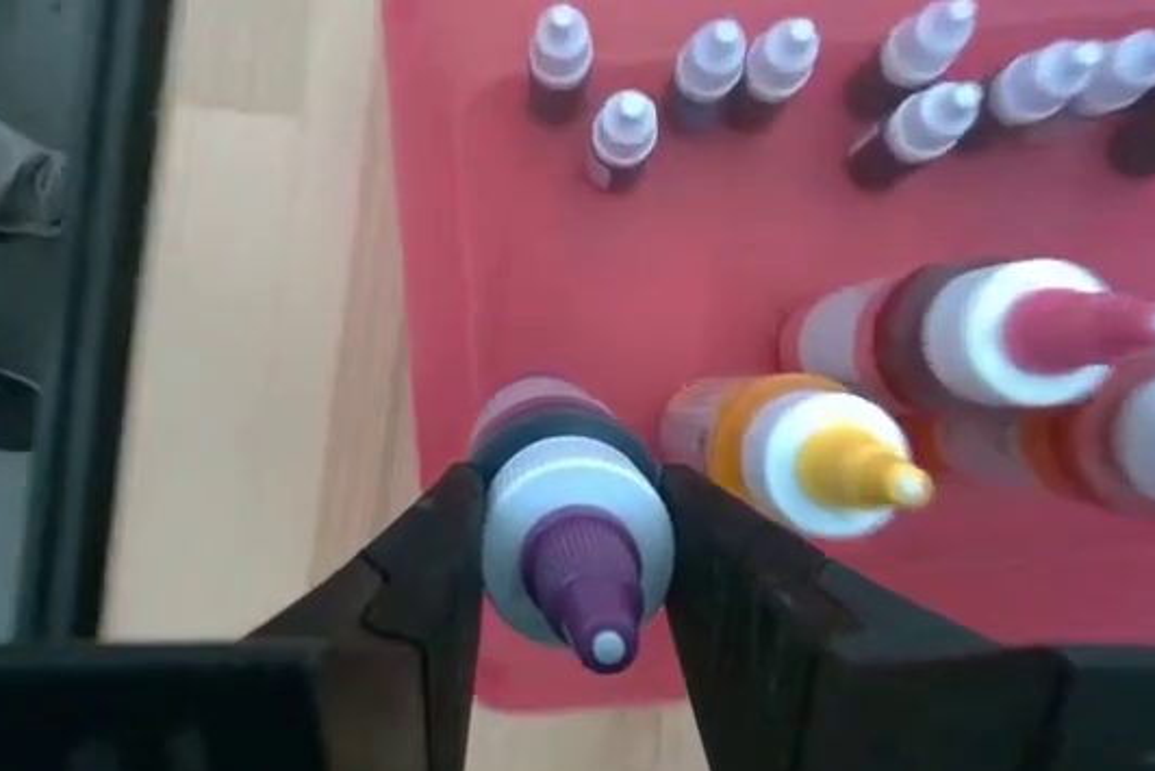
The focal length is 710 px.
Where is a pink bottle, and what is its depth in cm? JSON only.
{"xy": [1021, 329], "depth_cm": 12.8}
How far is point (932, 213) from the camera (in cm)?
22.1
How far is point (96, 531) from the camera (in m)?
0.237
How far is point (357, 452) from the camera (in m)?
0.232
